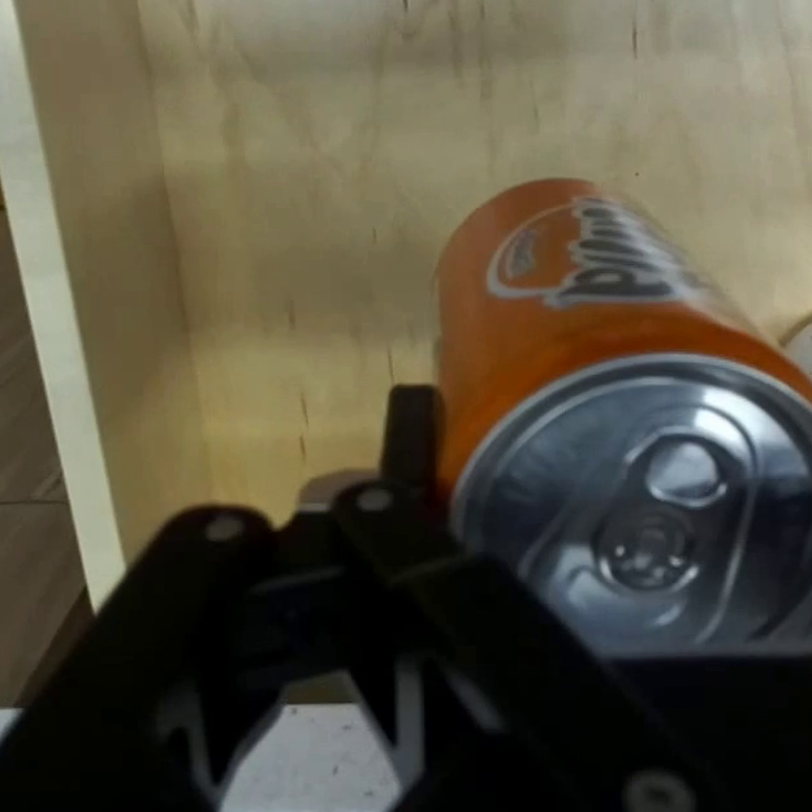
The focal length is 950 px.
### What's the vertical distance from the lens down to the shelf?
32.3 cm

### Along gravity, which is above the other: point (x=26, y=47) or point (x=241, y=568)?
Point (x=241, y=568)

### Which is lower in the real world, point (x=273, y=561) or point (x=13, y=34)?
Point (x=13, y=34)

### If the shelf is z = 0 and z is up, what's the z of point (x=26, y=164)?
9.1 cm

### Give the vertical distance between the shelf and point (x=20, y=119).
9.1 cm

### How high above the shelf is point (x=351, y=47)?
0.0 cm

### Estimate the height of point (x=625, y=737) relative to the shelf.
26.6 cm

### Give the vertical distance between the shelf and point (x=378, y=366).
0.0 cm

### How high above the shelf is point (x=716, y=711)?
25.4 cm

